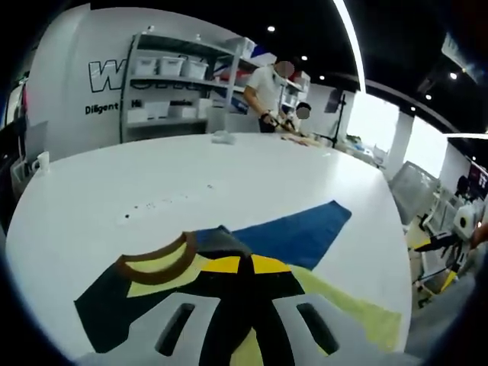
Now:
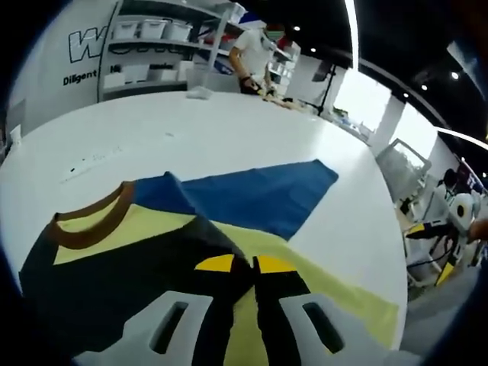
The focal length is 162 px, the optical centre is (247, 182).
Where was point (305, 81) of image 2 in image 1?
[318, 112]
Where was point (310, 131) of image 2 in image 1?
[326, 168]
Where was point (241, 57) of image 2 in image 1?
[256, 97]
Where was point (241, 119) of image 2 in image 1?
[266, 165]
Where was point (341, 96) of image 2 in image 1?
[352, 121]
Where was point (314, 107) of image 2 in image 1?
[328, 140]
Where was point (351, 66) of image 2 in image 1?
[358, 89]
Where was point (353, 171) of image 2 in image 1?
[367, 202]
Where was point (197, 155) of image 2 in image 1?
[237, 206]
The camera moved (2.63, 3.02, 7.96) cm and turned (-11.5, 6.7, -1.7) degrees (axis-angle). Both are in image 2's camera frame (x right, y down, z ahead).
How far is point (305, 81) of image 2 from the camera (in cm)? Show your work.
In image 1: (318, 112)
Lens distortion: too large to triangulate
Depth by eye: about 428.0 cm
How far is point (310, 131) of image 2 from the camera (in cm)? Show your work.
In image 1: (326, 168)
Lens distortion: too large to triangulate
Depth by eye: about 72.6 cm
